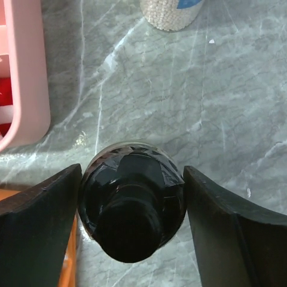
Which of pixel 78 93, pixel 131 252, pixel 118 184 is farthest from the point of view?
pixel 78 93

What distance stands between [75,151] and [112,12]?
0.14 metres

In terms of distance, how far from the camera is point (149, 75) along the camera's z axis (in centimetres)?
22.9

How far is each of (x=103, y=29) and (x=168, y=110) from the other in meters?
0.10

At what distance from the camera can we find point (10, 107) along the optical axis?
17.5 centimetres

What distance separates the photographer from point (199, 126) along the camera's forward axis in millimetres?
231

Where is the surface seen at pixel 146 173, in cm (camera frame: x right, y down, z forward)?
(0.2, 1.5, 11.5)

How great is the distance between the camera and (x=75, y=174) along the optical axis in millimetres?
134

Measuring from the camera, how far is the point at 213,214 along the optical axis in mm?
86

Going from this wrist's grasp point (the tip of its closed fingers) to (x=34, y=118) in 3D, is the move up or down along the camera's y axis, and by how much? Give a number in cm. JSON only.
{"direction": "up", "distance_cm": 3.6}

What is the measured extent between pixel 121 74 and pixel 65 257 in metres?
0.17

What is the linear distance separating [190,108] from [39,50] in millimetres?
147

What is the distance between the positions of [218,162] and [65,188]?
0.16 m

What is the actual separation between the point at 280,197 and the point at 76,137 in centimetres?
21.0

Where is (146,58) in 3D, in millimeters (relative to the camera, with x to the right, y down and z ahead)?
(3, -82, 228)

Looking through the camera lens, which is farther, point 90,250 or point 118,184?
point 90,250

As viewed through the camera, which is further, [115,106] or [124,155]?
[115,106]

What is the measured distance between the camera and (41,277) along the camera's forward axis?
9.1 centimetres

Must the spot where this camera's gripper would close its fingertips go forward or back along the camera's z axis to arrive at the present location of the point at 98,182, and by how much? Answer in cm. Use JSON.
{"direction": "back", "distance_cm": 2.8}

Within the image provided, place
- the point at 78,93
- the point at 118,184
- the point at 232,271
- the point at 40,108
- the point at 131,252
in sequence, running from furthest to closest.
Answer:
the point at 78,93
the point at 40,108
the point at 118,184
the point at 131,252
the point at 232,271

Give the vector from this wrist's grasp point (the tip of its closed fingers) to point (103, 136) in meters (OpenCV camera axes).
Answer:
(-0.031, -0.025, 0.077)

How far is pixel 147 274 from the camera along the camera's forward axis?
0.752 ft

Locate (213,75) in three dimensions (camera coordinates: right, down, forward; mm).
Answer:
(69, -67, 232)

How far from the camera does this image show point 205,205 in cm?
9.6

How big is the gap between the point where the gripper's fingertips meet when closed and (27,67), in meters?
0.10

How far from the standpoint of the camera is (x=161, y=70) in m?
0.23

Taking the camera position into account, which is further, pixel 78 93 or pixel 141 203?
pixel 78 93
